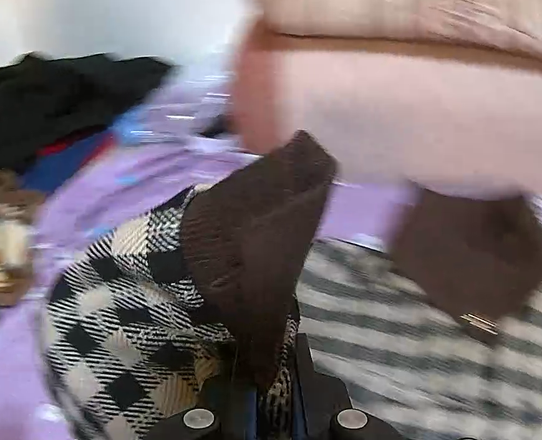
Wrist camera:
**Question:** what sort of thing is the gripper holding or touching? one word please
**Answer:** clothing

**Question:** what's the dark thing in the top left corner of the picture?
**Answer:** a black piece of fabric

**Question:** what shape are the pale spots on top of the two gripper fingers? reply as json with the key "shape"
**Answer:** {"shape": "round"}

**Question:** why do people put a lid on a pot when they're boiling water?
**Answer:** it traps the heat so the water boils faster.

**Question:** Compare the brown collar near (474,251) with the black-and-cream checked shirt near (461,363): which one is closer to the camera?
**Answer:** black-and-cream checked shirt

